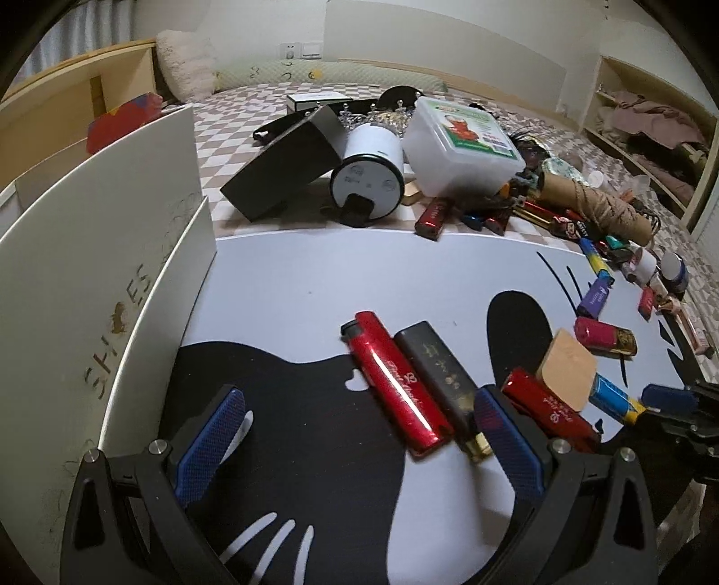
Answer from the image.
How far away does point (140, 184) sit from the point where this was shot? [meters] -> 0.088 meters
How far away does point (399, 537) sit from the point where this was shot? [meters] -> 0.087 meters
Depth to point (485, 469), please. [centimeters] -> 10.7 centimeters
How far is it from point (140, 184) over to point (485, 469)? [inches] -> 8.3 inches
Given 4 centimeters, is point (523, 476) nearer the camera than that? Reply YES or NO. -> NO
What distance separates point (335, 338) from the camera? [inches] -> 6.1 inches
